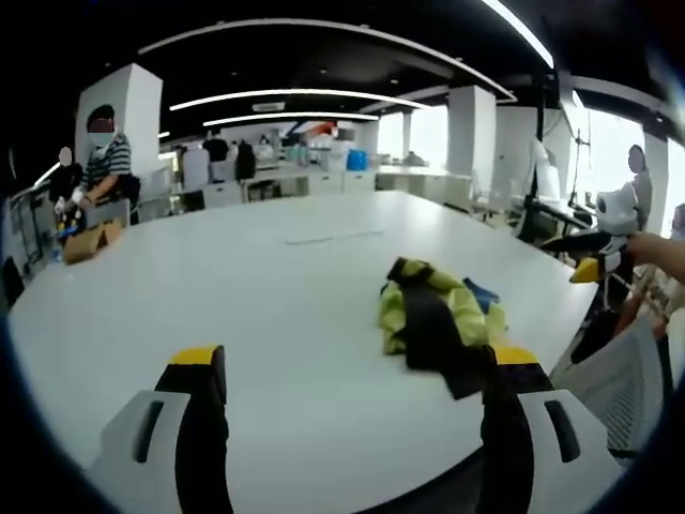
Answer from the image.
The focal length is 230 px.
the surface at 515,206 z distance from camera	193.3 cm.
real distance the surface at 515,206 to the garment at 440,317	239.3 cm.
direct distance the surface at 336,426–the surface at 345,105	685.3 cm.
camera range to the surface at 345,105	547.5 cm.
